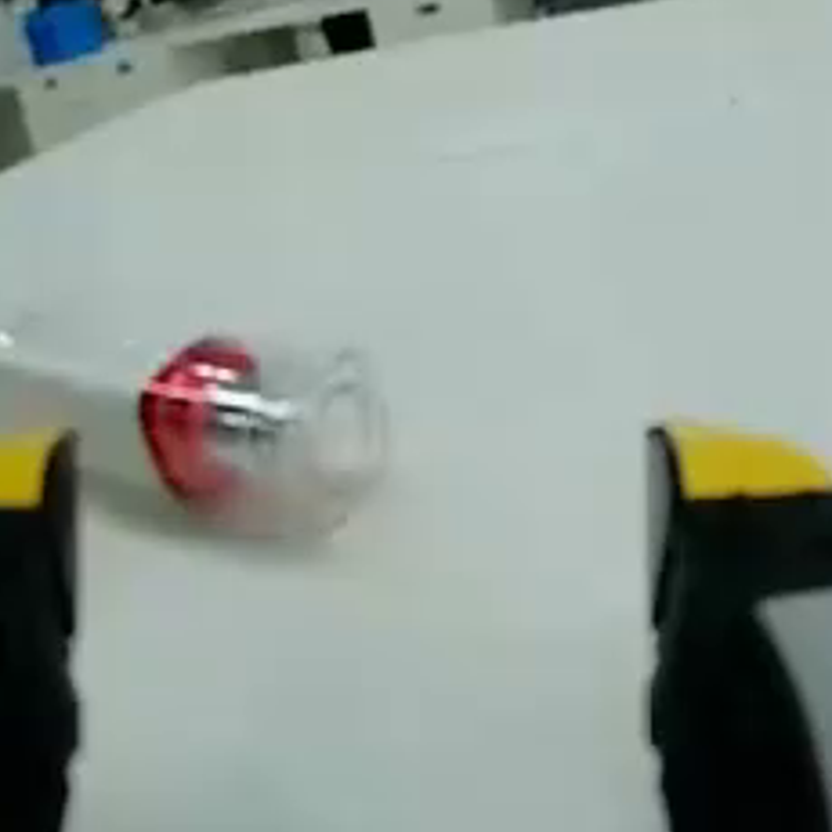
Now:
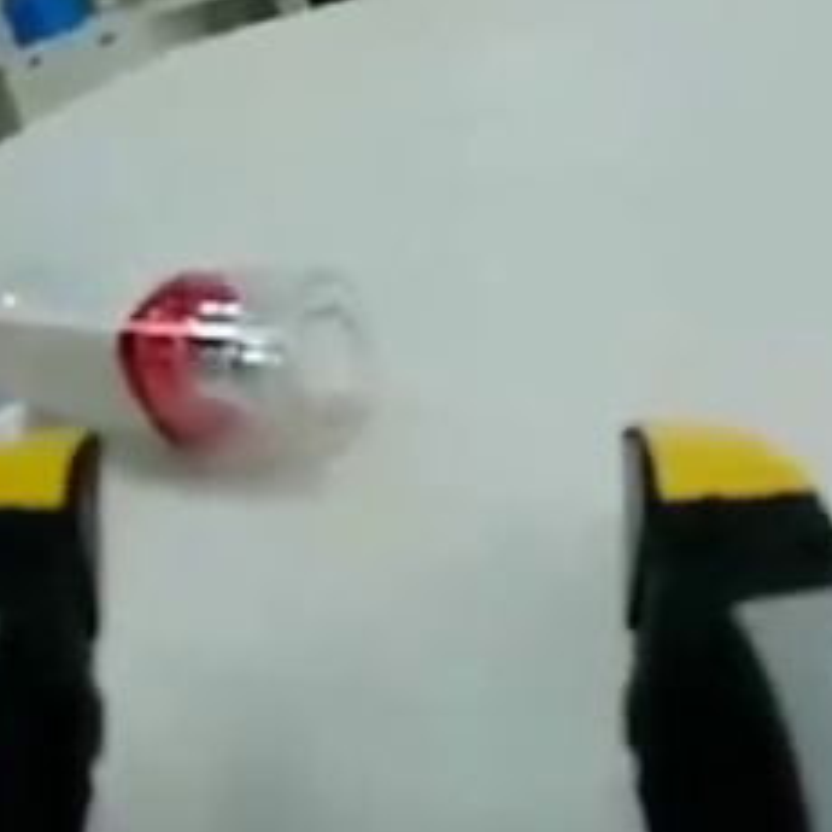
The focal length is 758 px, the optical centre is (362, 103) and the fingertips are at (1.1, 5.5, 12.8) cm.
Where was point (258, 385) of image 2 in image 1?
[273, 453]
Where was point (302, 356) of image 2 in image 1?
[318, 429]
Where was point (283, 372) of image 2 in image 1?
[298, 443]
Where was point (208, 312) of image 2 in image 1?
[228, 380]
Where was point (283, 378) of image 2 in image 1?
[298, 448]
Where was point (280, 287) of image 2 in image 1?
[304, 363]
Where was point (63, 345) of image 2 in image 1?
[83, 399]
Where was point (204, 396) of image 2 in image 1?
[218, 459]
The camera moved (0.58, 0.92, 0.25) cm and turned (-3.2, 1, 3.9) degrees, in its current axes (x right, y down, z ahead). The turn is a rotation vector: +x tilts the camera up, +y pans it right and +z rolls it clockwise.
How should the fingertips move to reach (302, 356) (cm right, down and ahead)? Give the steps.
In image 1: (318, 429)
Lens distortion: too large to triangulate
Depth ≈ 16.2 cm
Right of the camera ≈ -1.4 cm
Down from the camera ≈ 5.6 cm
Offset = (right, down, depth) - fingertips = (-1.4, 5.6, 16.2) - (1.1, 5.5, 12.8) = (-2.5, 0.1, 3.4) cm
Between the fingers? no
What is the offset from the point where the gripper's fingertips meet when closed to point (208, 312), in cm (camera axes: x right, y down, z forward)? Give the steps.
In image 1: (228, 380)
Lens distortion: too large to triangulate
Depth ≈ 17.3 cm
Right of the camera ≈ -3.7 cm
Down from the camera ≈ 5.0 cm
Offset = (right, down, depth) - fingertips = (-3.7, 5.0, 17.3) - (1.1, 5.5, 12.8) = (-4.8, -0.5, 4.5) cm
Between the fingers? no
